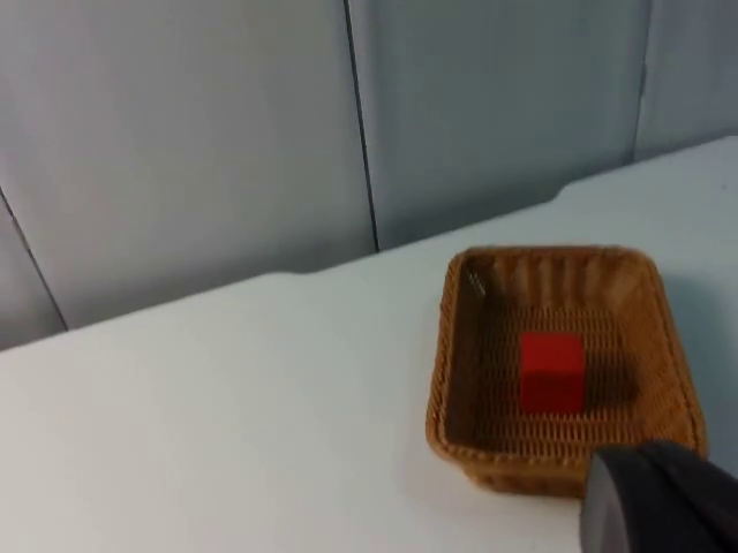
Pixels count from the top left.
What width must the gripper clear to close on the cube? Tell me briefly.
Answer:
The cube: about 0.052 metres.
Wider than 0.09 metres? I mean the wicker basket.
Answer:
yes
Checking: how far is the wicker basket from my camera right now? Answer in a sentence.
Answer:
It's about 0.720 metres away.
